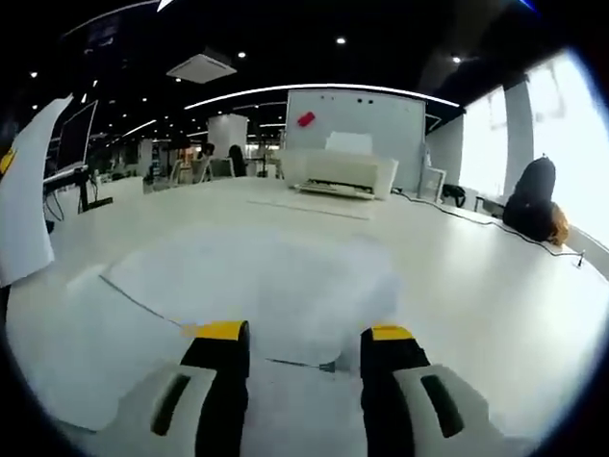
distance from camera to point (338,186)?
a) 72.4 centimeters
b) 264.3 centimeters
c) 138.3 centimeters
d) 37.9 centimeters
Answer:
a) 72.4 centimeters
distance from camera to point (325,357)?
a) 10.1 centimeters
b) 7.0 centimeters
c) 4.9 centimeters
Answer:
a) 10.1 centimeters
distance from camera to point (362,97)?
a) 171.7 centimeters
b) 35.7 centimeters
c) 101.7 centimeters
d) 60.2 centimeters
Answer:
c) 101.7 centimeters
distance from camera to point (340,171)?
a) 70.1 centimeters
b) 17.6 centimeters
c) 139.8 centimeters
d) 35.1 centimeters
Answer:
a) 70.1 centimeters
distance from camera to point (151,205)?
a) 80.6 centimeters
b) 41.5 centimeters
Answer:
b) 41.5 centimeters
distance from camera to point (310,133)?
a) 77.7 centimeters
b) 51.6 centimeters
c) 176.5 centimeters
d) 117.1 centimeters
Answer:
d) 117.1 centimeters
